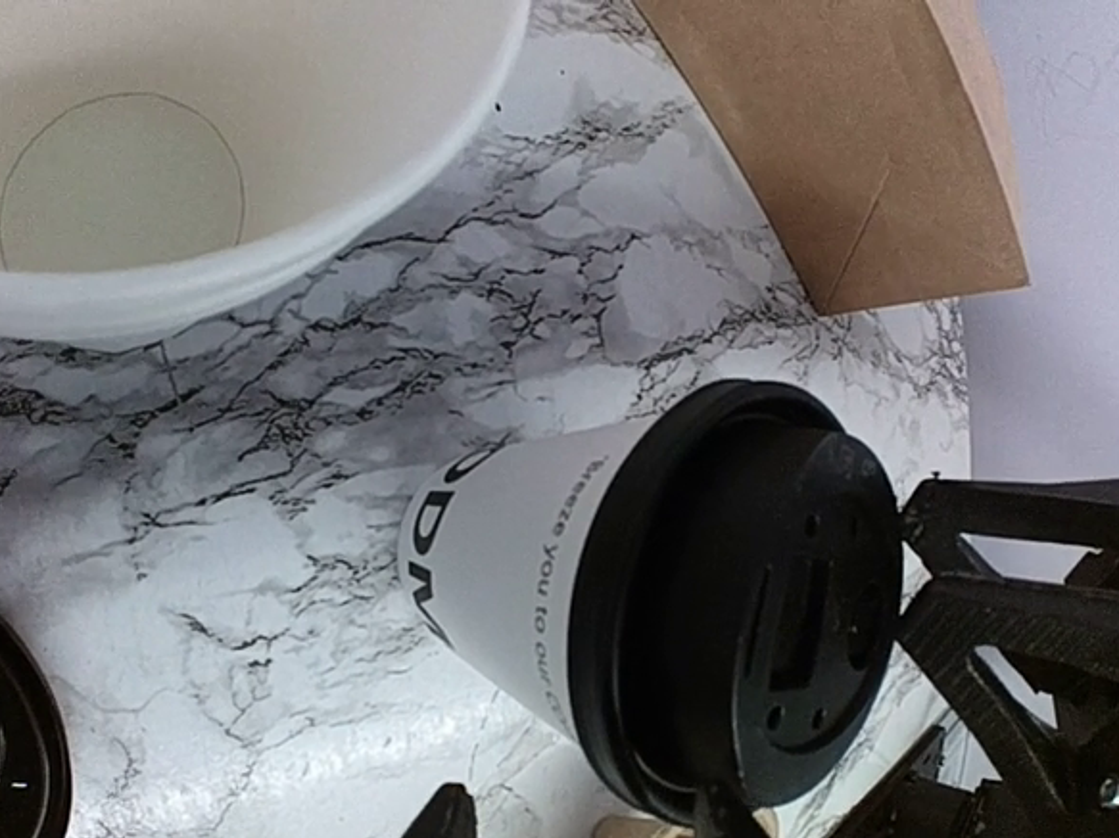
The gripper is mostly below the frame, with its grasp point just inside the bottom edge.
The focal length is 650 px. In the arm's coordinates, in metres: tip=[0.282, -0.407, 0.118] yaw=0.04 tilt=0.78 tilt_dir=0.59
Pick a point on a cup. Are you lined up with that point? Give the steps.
Cup: at (674, 583)
Spot straight below the gripper: (345, 646)
Gap right in the picture ≈ 0.016 m
Gap up in the picture ≈ 0.035 m
Picture right, in the arm's axes = (cos(yaw), sin(yaw)) = (cos(0.04), sin(0.04)) = (0.999, 0.040)
Picture up, in the arm's axes = (-sin(yaw), cos(yaw)) = (-0.040, 0.999)
Move = gap right · picture right + gap up · picture up = 0.016 · (0.999, 0.040) + 0.035 · (-0.040, 0.999) = (0.015, 0.036) m
Target = tip + move = (0.282, -0.407) + (0.015, 0.036) = (0.297, -0.371) m
Distance to move = √(0.015² + 0.036²) = 0.039 m
Lined up (within 0.02 m)? 0.039 ≥ 0.02, so no
